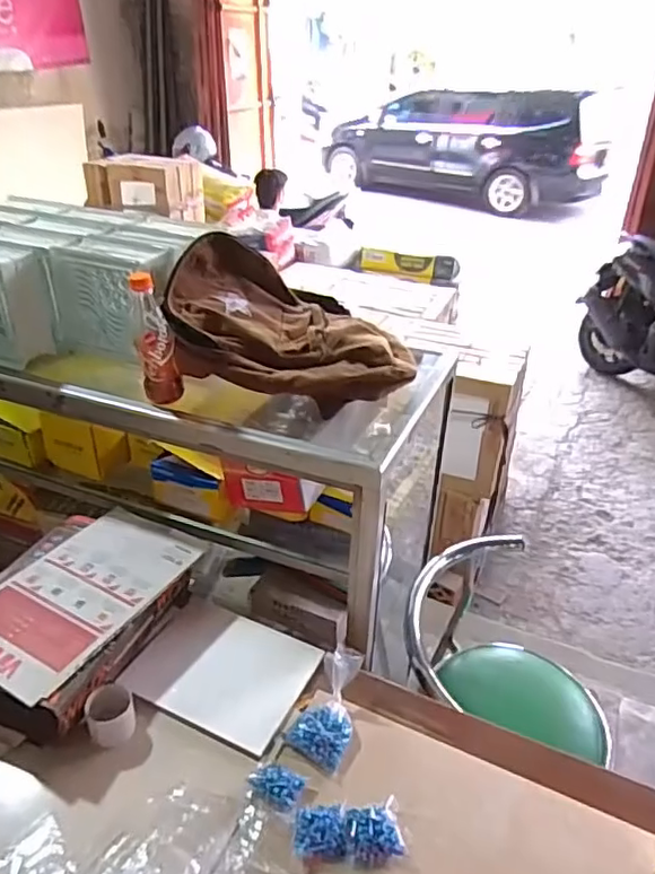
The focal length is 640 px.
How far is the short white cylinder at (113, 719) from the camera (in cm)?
86.5
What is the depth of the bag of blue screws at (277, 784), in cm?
81.0
